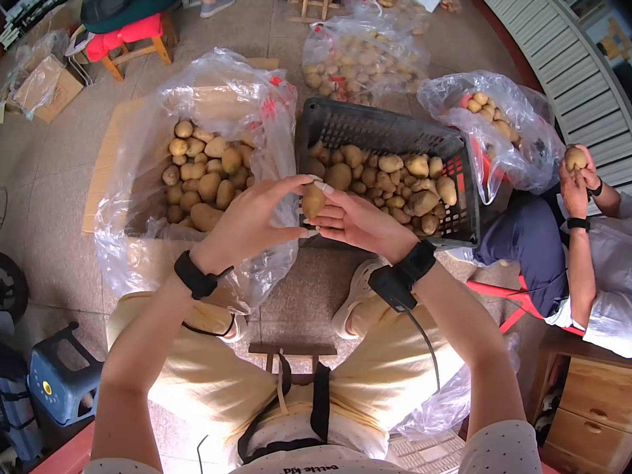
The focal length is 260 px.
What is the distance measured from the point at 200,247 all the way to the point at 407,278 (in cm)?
25.9

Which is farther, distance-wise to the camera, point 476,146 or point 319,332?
point 319,332

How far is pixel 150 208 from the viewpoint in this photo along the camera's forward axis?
0.53 m

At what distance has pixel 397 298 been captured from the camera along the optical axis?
321mm

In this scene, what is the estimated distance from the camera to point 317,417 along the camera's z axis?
1.175 feet

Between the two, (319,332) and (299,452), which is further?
(319,332)

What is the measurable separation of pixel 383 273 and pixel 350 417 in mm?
292

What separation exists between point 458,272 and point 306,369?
66.2cm

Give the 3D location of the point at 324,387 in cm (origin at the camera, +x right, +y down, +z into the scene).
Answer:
(2.0, 29.3, 45.0)

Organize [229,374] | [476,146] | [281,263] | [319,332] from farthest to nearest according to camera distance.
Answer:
1. [319,332]
2. [476,146]
3. [281,263]
4. [229,374]

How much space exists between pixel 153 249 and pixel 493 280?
1.19 meters

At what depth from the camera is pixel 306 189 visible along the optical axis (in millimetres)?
340

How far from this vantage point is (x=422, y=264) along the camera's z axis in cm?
31.3

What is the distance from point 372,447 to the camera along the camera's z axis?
0.35 m

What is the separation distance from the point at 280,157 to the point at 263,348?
56.3 cm

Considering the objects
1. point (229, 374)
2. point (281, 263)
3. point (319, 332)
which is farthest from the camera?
point (319, 332)

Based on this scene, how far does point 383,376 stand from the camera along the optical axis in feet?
1.30

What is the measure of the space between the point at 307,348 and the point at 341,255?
31.8 centimetres

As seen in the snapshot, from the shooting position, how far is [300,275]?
800mm

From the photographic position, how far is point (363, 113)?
0.62 m

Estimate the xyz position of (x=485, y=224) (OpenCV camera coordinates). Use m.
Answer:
(0.762, -0.072, 0.997)

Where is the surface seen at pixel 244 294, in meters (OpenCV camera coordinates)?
(-0.134, 0.108, 0.473)

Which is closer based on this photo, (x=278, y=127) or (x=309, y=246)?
(x=278, y=127)
